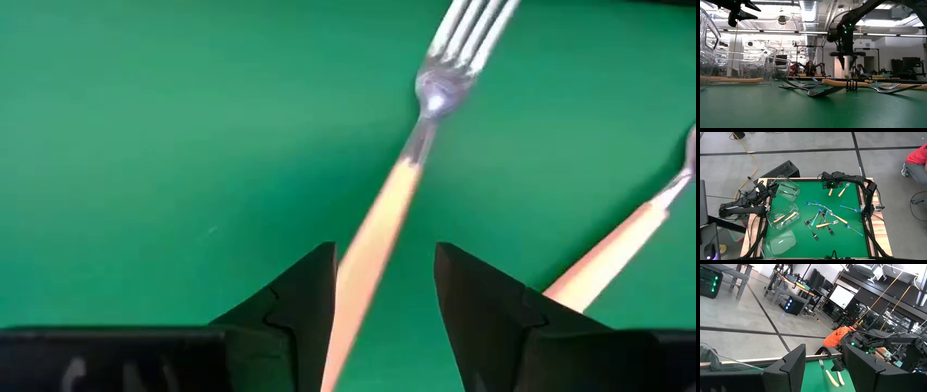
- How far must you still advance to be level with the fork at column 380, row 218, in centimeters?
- Measured along the approach axis, the fingertips are short of the fork at column 380, row 218 by 6.6 cm.
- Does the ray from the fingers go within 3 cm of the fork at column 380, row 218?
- Yep
